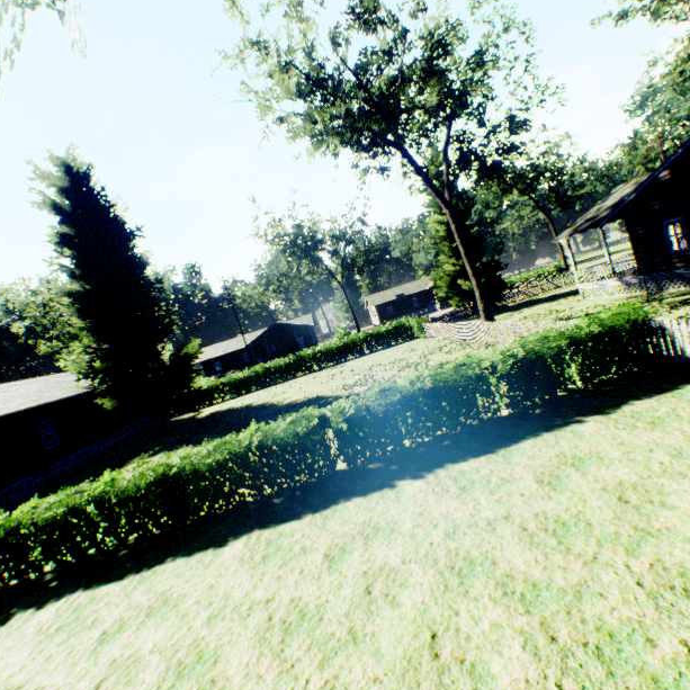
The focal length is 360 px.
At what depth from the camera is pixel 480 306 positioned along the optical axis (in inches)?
876

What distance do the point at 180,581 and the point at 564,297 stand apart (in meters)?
31.5

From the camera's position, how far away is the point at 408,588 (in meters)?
5.03

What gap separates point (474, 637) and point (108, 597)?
721 centimetres

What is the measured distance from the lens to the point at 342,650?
442 cm

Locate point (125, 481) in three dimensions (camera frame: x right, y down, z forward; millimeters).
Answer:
(-5554, 3456, 9176)

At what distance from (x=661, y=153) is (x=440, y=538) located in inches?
2032

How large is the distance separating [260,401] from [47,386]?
13921 millimetres

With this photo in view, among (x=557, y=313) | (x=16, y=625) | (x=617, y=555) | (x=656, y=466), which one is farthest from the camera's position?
(x=557, y=313)

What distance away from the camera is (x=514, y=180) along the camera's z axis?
53886 millimetres

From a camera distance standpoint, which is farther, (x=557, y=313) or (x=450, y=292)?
(x=450, y=292)

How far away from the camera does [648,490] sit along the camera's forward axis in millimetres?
5370

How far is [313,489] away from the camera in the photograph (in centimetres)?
912

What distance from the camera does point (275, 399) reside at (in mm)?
25280

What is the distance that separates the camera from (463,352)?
20086 mm

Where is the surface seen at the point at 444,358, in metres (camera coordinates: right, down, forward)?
(5.60, 0.77, 20.25)

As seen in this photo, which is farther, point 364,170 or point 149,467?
point 364,170

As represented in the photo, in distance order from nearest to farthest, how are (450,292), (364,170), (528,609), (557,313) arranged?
(528,609)
(557,313)
(364,170)
(450,292)

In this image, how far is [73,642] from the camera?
6232 millimetres

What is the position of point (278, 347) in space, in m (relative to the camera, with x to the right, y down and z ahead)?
(-11.70, 0.44, 63.82)

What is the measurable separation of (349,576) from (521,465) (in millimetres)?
3951

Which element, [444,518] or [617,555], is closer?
[617,555]

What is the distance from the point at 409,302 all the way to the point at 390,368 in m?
47.5
